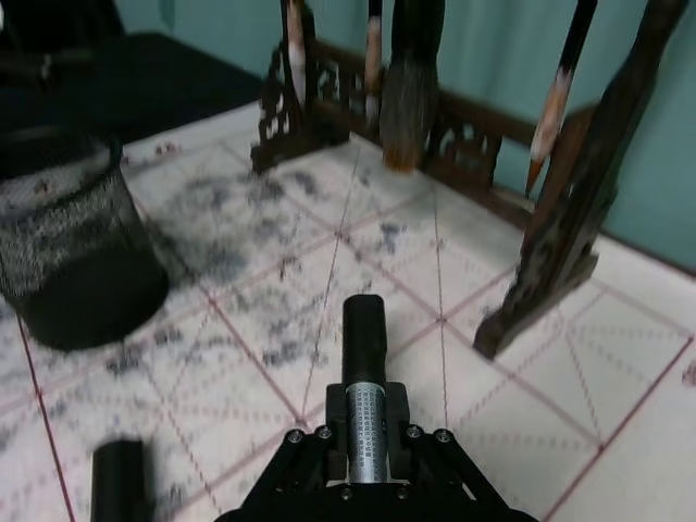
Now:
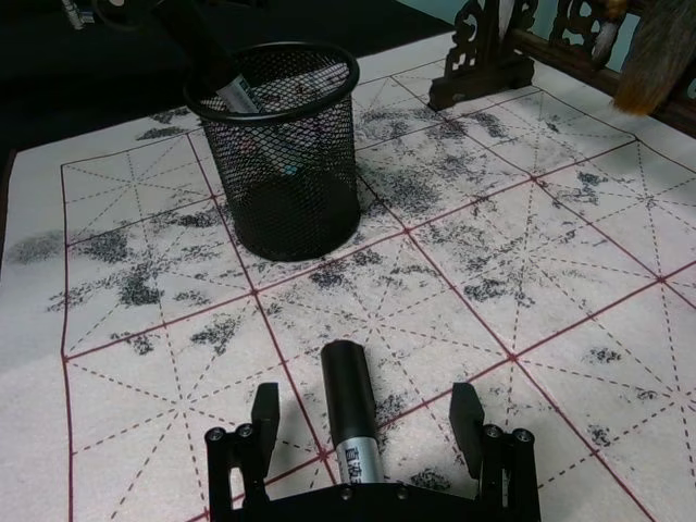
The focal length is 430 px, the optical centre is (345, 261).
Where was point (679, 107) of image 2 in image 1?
[434, 163]
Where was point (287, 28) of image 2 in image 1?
[123, 98]
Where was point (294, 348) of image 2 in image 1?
[74, 451]
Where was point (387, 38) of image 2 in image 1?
[222, 104]
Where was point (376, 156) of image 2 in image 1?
[194, 226]
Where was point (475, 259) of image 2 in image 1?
[277, 322]
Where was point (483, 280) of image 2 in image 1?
[282, 343]
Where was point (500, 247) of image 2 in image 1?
[302, 307]
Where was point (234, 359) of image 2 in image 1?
[1, 476]
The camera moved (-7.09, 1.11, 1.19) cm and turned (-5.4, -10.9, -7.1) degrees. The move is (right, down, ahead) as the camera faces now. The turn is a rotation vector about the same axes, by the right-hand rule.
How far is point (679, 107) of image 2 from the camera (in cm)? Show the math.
Same point in image 1: (434, 163)
Lens distortion: small
Corrected for the turn = (434, 163) rotated by (5.4, 10.9, 7.1) degrees = (543, 130)
Parallax in x = 543 - 679 = -136 px
Pixels from centre = 543 - 345 = 198 px
Depth = (focal length * move right - pixels from centre * move ahead) / parallax = (430 * (-7.09) - 198 * 1.19) / (-136) = (-3048.7 - 235.62) / (-136) = -3284.32 / (-136) = 24.1 cm
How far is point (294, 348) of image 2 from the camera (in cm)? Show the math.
Same point in image 1: (74, 451)
Lens distortion: small
Corrected for the turn = (74, 451) rotated by (5.4, 10.9, 7.1) degrees = (167, 364)
Parallax in x = 167 - 294 = -127 px
Pixels from centre = 167 - 345 = -178 px
Depth = (focal length * move right - pixels from centre * move ahead) / parallax = (430 * (-7.09) - (-178) * 1.19) / (-127) = (-3048.7 - (-211.82)) / (-127) = -2836.88 / (-127) = 22.3 cm
